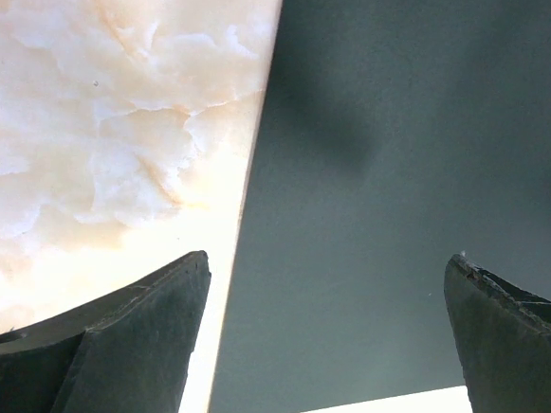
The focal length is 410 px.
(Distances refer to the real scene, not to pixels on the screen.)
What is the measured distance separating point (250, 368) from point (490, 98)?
18.7cm

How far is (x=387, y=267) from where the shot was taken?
0.692 ft

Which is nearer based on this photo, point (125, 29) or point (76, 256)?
point (125, 29)

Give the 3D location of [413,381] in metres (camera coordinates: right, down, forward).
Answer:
(0.101, 0.128, 0.287)

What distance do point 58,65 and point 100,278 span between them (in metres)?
0.09

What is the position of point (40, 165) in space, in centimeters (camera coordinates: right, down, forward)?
(-7.7, -1.4, 14.4)

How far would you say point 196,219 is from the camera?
0.17 m

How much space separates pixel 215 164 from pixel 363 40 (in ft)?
0.23

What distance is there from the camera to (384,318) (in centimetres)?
23.6

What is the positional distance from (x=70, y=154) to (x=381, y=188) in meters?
0.12

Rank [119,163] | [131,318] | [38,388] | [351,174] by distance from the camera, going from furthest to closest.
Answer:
[351,174] → [119,163] → [131,318] → [38,388]

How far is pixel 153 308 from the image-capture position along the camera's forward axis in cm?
10.8

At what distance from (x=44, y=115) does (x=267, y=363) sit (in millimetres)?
168

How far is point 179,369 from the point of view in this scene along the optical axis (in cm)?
12.7

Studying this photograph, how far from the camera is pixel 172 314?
0.395ft

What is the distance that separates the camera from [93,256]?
0.17 m

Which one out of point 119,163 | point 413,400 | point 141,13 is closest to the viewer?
point 141,13

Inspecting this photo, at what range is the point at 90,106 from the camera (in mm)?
136

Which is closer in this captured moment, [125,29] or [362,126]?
[125,29]

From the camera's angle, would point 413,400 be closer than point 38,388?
No

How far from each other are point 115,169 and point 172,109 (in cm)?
3.0

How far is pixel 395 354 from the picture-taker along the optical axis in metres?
0.26

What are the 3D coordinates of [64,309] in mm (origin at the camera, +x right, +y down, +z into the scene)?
(-87, 43, 180)
